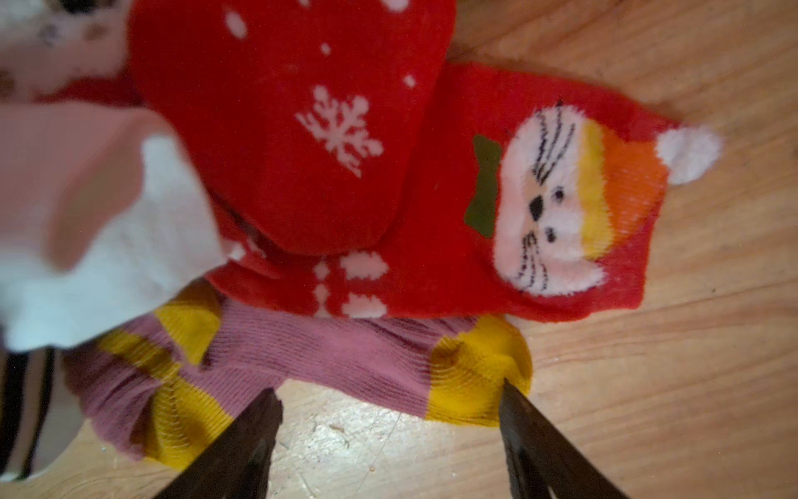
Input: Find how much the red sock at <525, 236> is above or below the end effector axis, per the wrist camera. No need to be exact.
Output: Up 2in
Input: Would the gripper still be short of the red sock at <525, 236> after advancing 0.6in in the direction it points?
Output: Yes
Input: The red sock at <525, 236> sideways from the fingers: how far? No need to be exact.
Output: Right 2in
